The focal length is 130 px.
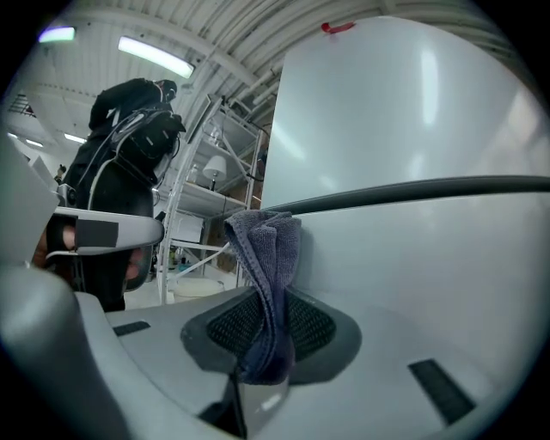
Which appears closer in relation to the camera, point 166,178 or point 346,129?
point 346,129

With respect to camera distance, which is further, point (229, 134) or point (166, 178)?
point (166, 178)

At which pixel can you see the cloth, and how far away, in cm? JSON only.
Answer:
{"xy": [265, 248], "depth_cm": 10.1}

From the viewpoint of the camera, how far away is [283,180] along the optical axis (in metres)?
0.15

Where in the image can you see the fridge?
(412,284)

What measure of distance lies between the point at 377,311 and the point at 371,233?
5.6 centimetres

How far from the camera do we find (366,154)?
0.09 metres

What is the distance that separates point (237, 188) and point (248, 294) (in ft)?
5.20

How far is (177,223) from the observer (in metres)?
1.00

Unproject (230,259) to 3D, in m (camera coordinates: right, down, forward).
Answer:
(-0.453, 0.389, 1.283)

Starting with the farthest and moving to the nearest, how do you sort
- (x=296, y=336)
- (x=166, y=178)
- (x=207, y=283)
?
(x=166, y=178) > (x=207, y=283) > (x=296, y=336)

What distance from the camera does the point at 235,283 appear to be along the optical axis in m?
1.10

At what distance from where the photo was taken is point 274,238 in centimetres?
10.3

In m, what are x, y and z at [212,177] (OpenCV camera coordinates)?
(-0.552, -0.397, 1.067)

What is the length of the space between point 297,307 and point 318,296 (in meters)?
0.02

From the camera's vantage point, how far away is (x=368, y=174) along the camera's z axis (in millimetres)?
87

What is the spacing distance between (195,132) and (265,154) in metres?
2.16

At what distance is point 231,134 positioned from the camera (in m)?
1.27

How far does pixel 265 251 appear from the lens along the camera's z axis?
0.10 m
